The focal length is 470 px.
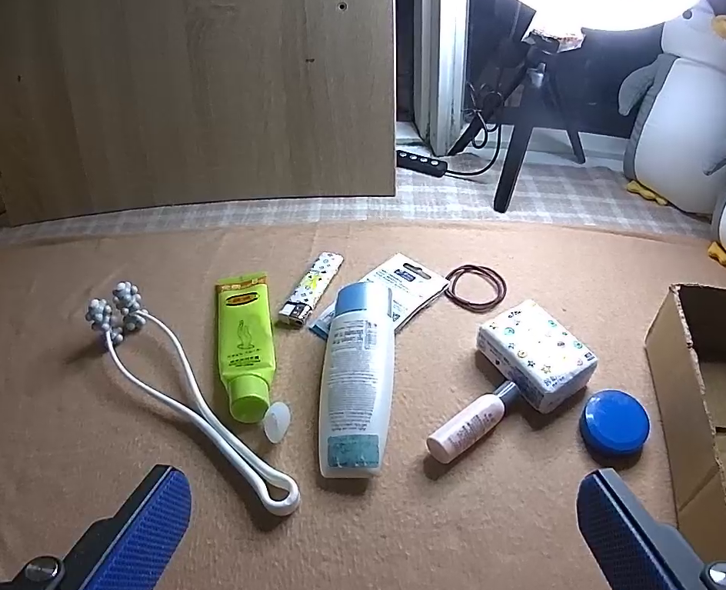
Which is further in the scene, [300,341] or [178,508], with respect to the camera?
[300,341]

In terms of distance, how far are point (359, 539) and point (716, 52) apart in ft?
1.892

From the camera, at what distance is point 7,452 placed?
0.292 meters

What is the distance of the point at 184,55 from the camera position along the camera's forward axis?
0.434 meters

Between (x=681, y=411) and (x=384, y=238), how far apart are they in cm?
30.0

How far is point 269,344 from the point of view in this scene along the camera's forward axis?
1.136 feet

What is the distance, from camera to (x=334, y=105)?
46.0 centimetres

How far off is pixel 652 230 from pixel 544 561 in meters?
0.390

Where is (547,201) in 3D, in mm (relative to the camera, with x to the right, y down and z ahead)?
(203, -107, 497)

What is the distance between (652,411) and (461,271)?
0.653ft

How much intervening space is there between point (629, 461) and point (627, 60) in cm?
49.2

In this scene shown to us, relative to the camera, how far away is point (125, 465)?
0.287 m

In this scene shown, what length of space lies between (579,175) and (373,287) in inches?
14.01

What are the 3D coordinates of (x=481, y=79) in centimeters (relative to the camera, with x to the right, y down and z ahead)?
(13.4, -25.4, 50.5)

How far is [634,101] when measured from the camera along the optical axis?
483 mm

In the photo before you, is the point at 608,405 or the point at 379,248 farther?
the point at 379,248

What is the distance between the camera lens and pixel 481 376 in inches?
12.92

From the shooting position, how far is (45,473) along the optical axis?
0.919 ft

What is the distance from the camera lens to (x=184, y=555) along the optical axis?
24.1 centimetres

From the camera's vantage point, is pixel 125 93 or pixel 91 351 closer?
pixel 91 351

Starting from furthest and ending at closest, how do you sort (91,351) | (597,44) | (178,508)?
1. (597,44)
2. (91,351)
3. (178,508)

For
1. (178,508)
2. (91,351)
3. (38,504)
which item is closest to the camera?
(178,508)

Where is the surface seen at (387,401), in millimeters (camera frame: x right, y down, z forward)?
(15, 67, 294)
